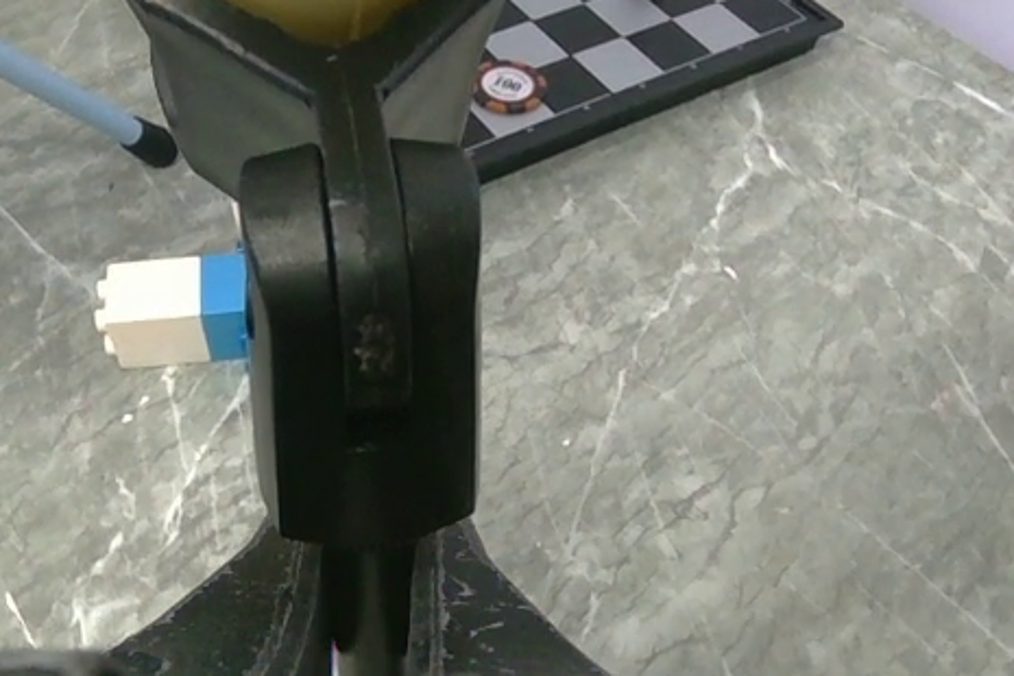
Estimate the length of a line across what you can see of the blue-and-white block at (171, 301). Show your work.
Physical size: about 4.2 cm
Opposite edges: (168, 261), (176, 363)
Size in the image = sqrt((176 - 168)^2 + (363 - 261)^2) = 102 px
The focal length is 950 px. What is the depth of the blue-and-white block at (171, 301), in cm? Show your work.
Distance = focal length * physical size / size in the image = 950 * 4.2 / 102 = 39.1 cm
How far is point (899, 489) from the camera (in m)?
0.380
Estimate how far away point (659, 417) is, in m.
0.395
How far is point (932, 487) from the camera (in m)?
0.380
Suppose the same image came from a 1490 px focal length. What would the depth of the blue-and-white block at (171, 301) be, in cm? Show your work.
Distance = focal length * physical size / size in the image = 1490 * 4.2 / 102 = 61.4 cm
